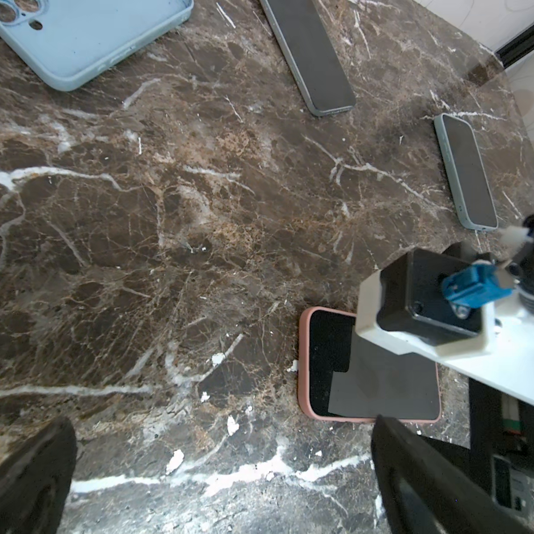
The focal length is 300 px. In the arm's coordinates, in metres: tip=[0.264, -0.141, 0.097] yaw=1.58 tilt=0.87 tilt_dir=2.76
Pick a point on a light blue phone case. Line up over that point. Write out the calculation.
Light blue phone case: pixel (69, 38)
Where the gripper would land: (155, 410)
Gap right in the image ≈ -0.075 m
Gap up in the image ≈ 0.220 m
Image right, in the arm's axes = (cos(yaw), sin(yaw)) = (cos(1.58), sin(1.58)) = (-0.009, 1.000)
Image up, in the arm's axes = (-sin(yaw), cos(yaw)) = (-1.000, -0.009)
Move = gap right · image right + gap up · image up = -0.075 · (-0.009, 1.000) + 0.220 · (-1.000, -0.009) = (-0.219, -0.077) m
Goal = tip + move = (0.264, -0.141) + (-0.219, -0.077) = (0.045, -0.218) m
Length of the move = √((-0.219)² + (-0.077)²) = 0.232 m
Lined up already (within 0.02 m)? 0.232 ≥ 0.02, so no
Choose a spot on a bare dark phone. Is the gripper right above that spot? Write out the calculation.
Bare dark phone: pixel (321, 65)
Where the gripper would land: (155, 410)
Gap right in the image ≈ 0.150 m
Gap up in the image ≈ 0.303 m
Image right, in the arm's axes = (cos(yaw), sin(yaw)) = (cos(1.58), sin(1.58)) = (-0.009, 1.000)
Image up, in the arm's axes = (-sin(yaw), cos(yaw)) = (-1.000, -0.009)
Move = gap right · image right + gap up · image up = 0.150 · (-0.009, 1.000) + 0.303 · (-1.000, -0.009) = (-0.304, 0.147) m
Goal = tip + move = (0.264, -0.141) + (-0.304, 0.147) = (-0.040, 0.006) m
Length of the move = √((-0.304)² + 0.147²) = 0.338 m
Lined up (within 0.02 m)? 0.338 ≥ 0.02, so no
